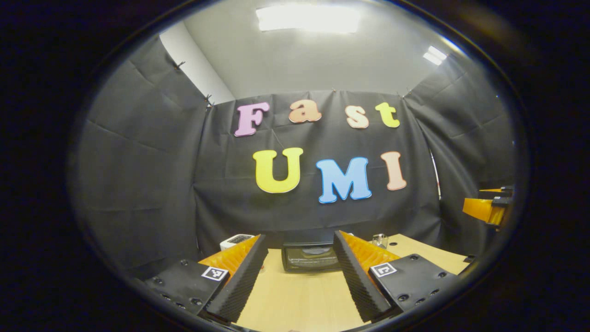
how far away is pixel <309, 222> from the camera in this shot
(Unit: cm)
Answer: 90.1 cm
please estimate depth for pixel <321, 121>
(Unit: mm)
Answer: 1090 mm
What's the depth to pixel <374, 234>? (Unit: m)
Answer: 0.818 m
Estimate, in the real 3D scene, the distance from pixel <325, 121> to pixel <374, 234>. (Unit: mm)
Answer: 1031 mm
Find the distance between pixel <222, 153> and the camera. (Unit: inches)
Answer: 41.3 in
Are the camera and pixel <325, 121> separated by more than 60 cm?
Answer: yes
